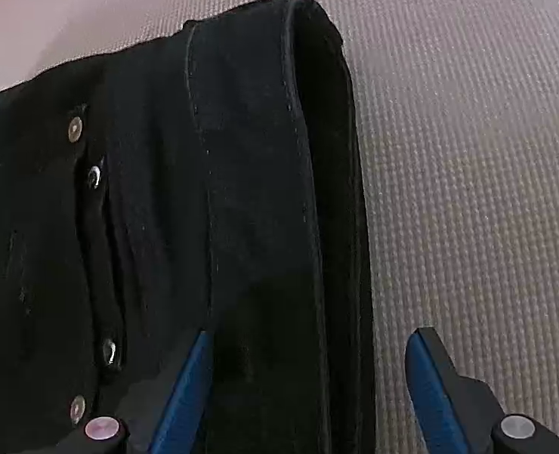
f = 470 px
Q: What's the camera's distance to pixel (x=187, y=99)? [meters] Leave out the unit.
A: 0.143
Q: Distance, pixel (x=10, y=7) to pixel (x=406, y=188)? [meters] Leave out the unit.
A: 0.408
Q: Of the two, pixel (x=406, y=188) and pixel (x=7, y=237), which one is farther back?
A: pixel (x=7, y=237)
Q: Of pixel (x=10, y=7) and pixel (x=403, y=297), which one is farther from the camera?
A: pixel (x=10, y=7)
Q: please estimate depth for pixel (x=414, y=106)
[meters] Leave out the unit.
A: 0.175
Q: Distance of pixel (x=408, y=40) from the lens? [meters] Leave out the unit.
A: 0.186
Q: How far is it from pixel (x=408, y=40) over to pixel (x=7, y=237)? [meters] Leave out the unit.
A: 0.203
